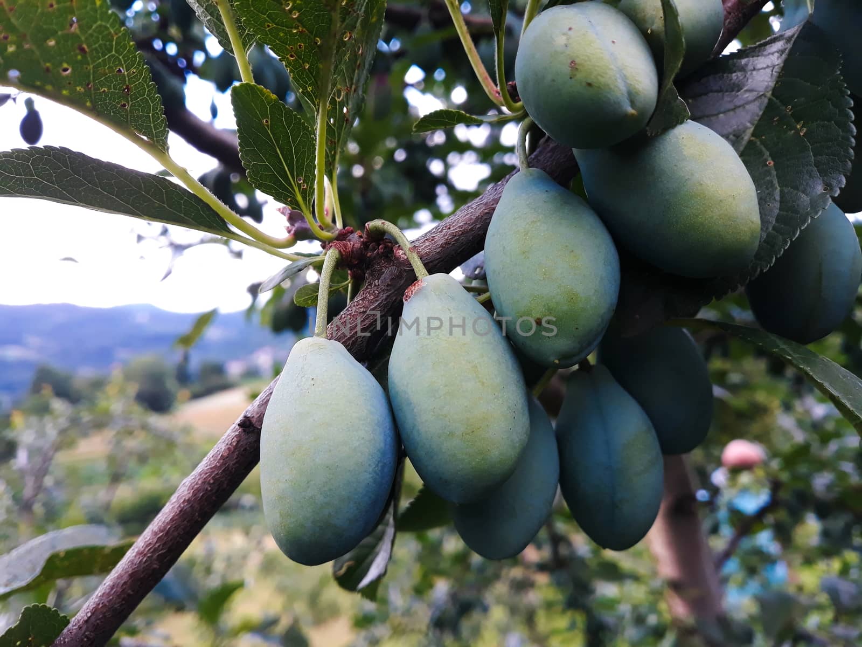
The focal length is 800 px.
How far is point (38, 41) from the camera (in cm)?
14.3
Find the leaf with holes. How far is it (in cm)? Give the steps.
Position in the image: (774, 152)
Opposite edges: (640, 330), (823, 35)
Apparent span = √((823 - 640)² + (330 - 35)²) = 347 px
Physical span ≈ 6.8 cm
Depth = focal length · physical span / apparent span = 800 · 6.8 / 347 = 15.7 cm
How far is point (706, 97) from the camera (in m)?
0.162
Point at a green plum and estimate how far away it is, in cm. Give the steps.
Position in the image: (456, 392)
Opposite edges: (432, 274), (478, 498)
Apparent span = √((478 - 432)² + (498 - 274)²) = 229 px
Physical span ≈ 3.8 cm
Depth = focal length · physical span / apparent span = 800 · 3.8 / 229 = 13.3 cm
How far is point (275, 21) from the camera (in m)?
0.153
